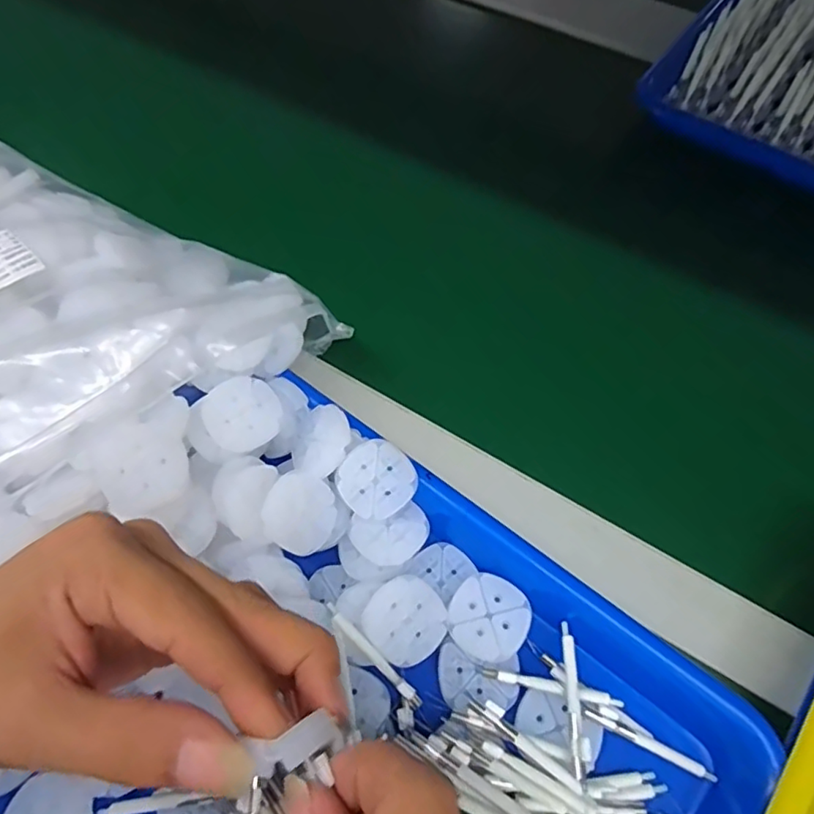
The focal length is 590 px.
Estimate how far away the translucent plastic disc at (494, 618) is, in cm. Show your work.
Edges: (489, 573), (489, 664)
True span ≈ 4.1 cm
Apparent span = 664 - 573 = 91 px
Depth = focal length × true span / apparent span = 590 × 4.1 / 91 = 26.6 cm
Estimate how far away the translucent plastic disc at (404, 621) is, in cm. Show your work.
Edges: (376, 590), (435, 650)
True span ≈ 3.8 cm
Apparent span = √((435 - 376)² + (650 - 590)²) = 84 px
Depth = focal length × true span / apparent span = 590 × 3.8 / 84 = 26.7 cm
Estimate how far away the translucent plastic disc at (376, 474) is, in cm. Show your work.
Edges: (346, 505), (405, 455)
True span ≈ 3.7 cm
Apparent span = √((405 - 346)² + (505 - 455)²) = 77 px
Depth = focal length × true span / apparent span = 590 × 3.7 / 77 = 28.4 cm
